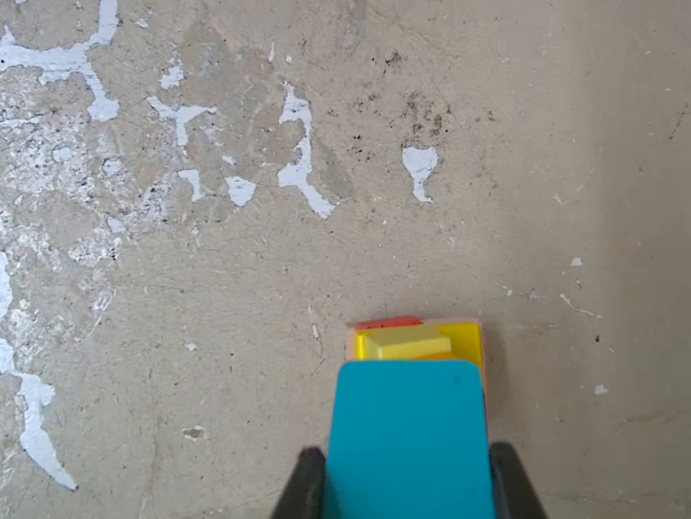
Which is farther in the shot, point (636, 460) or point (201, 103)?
point (636, 460)

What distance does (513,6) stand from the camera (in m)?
0.275

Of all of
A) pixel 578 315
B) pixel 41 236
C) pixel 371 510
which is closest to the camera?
pixel 371 510

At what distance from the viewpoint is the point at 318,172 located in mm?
258

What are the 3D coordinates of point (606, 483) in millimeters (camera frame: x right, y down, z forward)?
(154, 122, 283)

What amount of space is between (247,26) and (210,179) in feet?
0.261

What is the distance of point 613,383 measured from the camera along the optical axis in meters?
0.284

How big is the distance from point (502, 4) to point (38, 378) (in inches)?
12.07

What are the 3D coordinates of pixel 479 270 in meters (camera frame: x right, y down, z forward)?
(0.078, 0.005, 0.271)

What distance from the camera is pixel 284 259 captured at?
0.256m

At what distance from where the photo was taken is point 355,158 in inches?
10.27

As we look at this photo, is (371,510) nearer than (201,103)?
Yes

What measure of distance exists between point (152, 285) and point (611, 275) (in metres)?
0.259

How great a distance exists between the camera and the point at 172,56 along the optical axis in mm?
247

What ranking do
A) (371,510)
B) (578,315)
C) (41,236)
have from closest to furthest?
(371,510) → (41,236) → (578,315)

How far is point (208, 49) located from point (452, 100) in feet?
0.445

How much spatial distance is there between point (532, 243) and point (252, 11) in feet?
0.654

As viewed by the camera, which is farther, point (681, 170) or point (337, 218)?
point (681, 170)

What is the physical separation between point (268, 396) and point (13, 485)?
111 millimetres

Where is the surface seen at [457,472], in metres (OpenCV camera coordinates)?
(0.020, 0.035, 0.088)

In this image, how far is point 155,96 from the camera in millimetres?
246

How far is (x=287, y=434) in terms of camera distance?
0.256m

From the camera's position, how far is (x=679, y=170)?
293 millimetres
